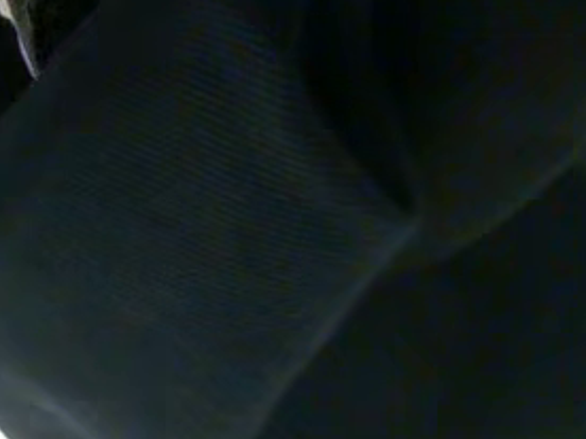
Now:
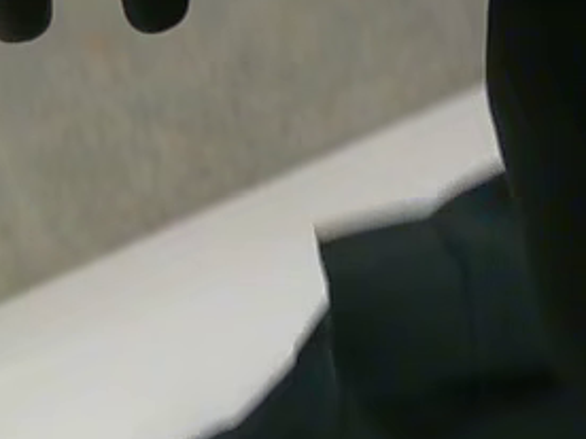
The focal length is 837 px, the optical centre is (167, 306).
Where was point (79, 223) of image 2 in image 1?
out of view
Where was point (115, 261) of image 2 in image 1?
out of view
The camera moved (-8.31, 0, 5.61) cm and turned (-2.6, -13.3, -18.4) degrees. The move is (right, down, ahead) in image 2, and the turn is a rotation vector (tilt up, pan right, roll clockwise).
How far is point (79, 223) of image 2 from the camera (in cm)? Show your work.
Match in image 1: out of view, so can't triangulate
Estimated depth ≈ 70.8 cm
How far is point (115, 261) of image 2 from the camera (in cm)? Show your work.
Match in image 1: out of view, so can't triangulate
Estimated depth ≈ 69.6 cm
